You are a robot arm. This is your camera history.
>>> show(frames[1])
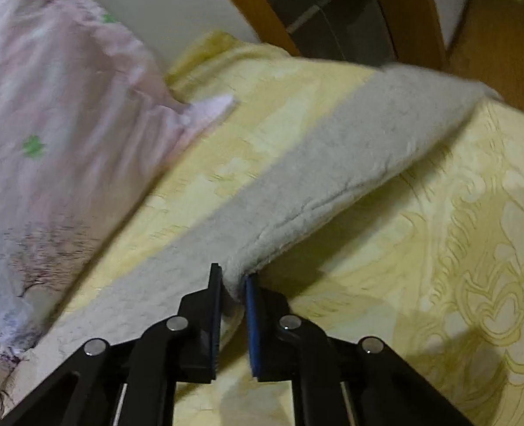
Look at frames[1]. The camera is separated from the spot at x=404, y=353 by 9 centimetres.
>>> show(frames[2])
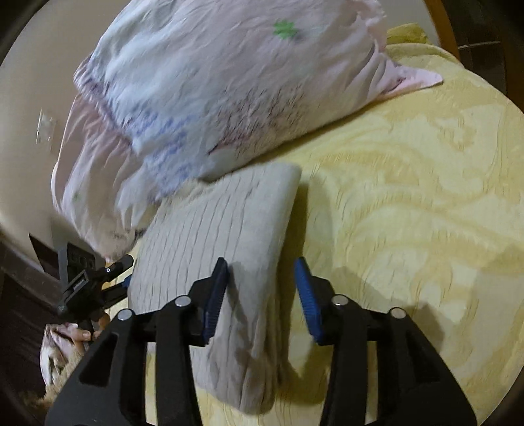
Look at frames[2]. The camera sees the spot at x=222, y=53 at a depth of 16 centimetres.
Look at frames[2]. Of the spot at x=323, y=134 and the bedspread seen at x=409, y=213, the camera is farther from the spot at x=323, y=134.
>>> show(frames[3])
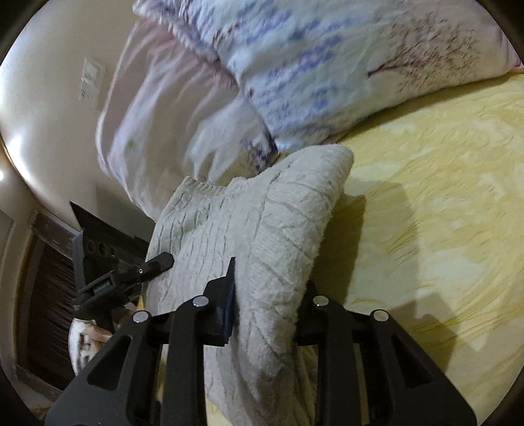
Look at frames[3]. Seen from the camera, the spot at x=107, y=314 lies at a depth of 18 centimetres.
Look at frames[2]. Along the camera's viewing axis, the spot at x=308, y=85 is 17 centimetres out.
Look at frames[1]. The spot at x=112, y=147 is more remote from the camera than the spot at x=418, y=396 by 18 centimetres.
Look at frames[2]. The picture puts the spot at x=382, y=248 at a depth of 13 centimetres.
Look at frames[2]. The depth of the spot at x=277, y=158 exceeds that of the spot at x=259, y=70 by 9 centimetres.
